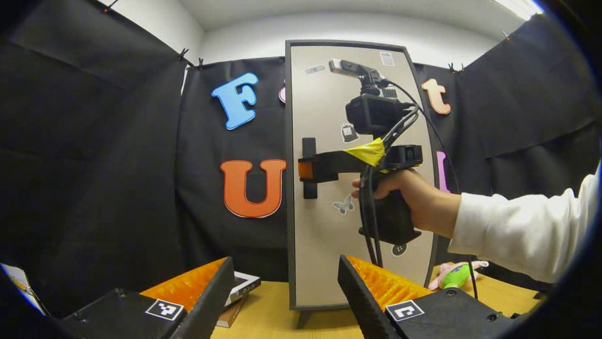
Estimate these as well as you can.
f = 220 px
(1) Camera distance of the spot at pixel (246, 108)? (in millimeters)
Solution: Approx. 1004mm.
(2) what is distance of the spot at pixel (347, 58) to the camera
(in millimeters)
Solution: Approx. 506mm.
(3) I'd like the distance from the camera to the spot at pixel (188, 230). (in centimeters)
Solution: Approx. 86.6cm.
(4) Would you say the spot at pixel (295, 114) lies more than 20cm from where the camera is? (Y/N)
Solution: Y.
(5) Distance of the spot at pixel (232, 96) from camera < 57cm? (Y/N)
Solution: N.
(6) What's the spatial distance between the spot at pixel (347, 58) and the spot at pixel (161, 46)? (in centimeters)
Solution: Approx. 97.7cm.
